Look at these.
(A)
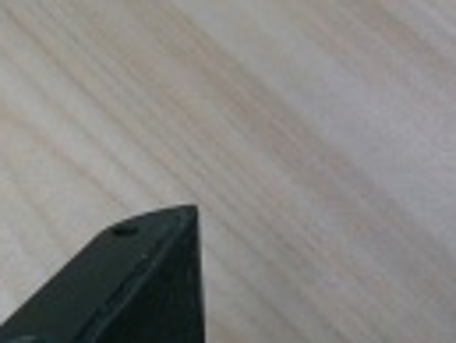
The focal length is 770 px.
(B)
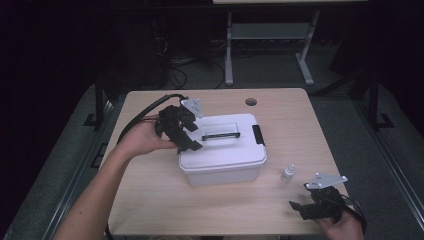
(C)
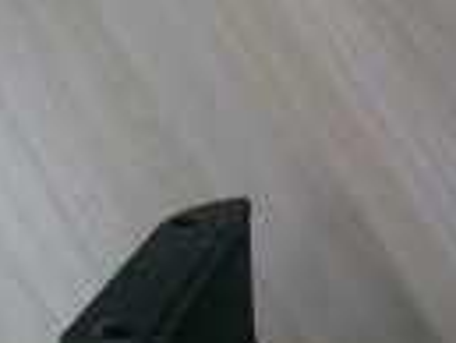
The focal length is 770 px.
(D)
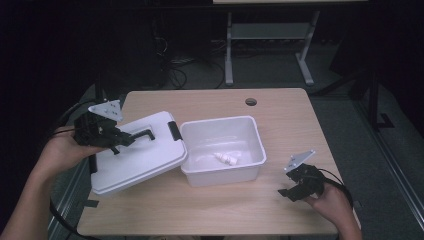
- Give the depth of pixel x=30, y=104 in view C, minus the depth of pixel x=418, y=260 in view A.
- 2.1 cm.
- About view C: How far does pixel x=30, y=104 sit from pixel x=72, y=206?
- Around 2.0 cm.
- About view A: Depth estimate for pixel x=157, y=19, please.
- Around 15.4 cm.
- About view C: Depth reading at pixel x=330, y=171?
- Around 13.5 cm.
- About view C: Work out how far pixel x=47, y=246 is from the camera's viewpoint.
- Around 14.1 cm.
